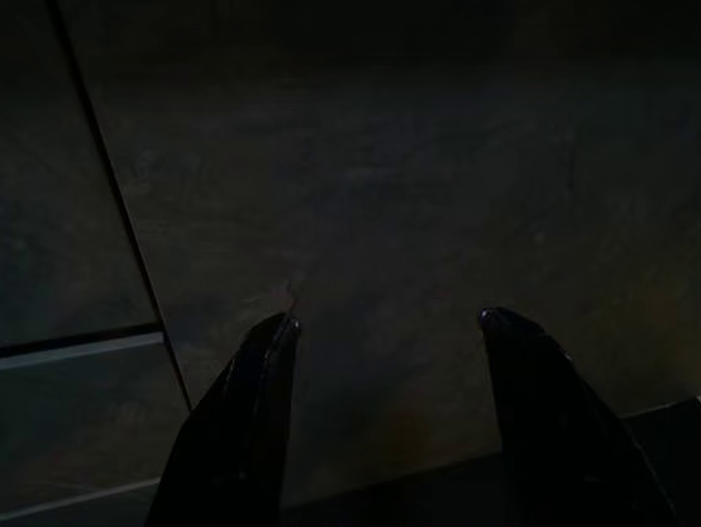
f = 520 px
Distance of pixel <472, 253> from the lens? Tell me briefly. Maybe 28.1 centimetres.
Guess how far pixel <272, 409> is from the lens. Tell me briefly. It's 8.3 centimetres away.
How far is pixel <265, 247> from where the picture was taken? Tell me briefly. Somewhere near 24.3 centimetres.
Looking at this photo, what's the depth of pixel <70, 400>? Tell me briefly. Pixel <70, 400> sits about 29.8 centimetres away.
